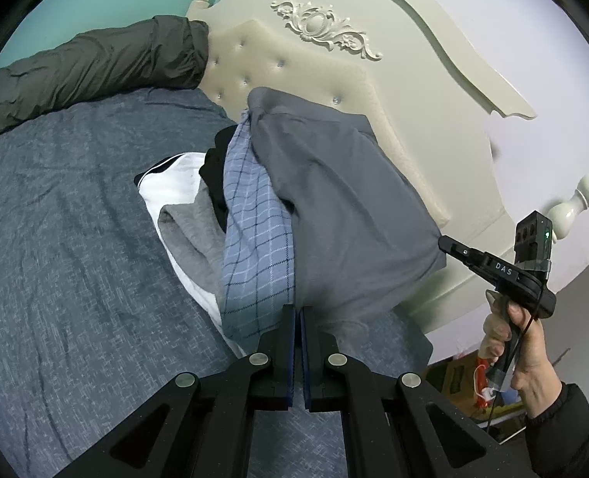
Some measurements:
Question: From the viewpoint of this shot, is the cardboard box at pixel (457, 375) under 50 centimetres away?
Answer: No.

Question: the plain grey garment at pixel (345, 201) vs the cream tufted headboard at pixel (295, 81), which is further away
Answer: The cream tufted headboard.

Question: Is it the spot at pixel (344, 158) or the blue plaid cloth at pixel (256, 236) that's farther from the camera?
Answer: The spot at pixel (344, 158).

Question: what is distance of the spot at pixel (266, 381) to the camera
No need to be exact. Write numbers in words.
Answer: Seven centimetres.

